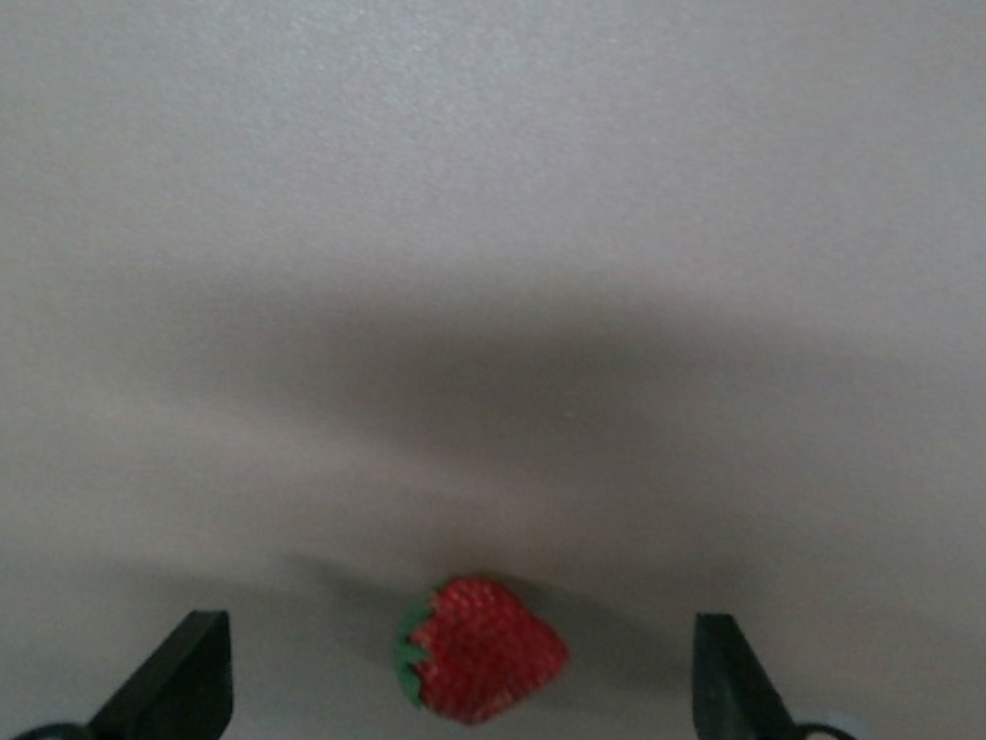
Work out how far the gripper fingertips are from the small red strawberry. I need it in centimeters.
The small red strawberry sits 1.0 cm from the gripper's fingertips.
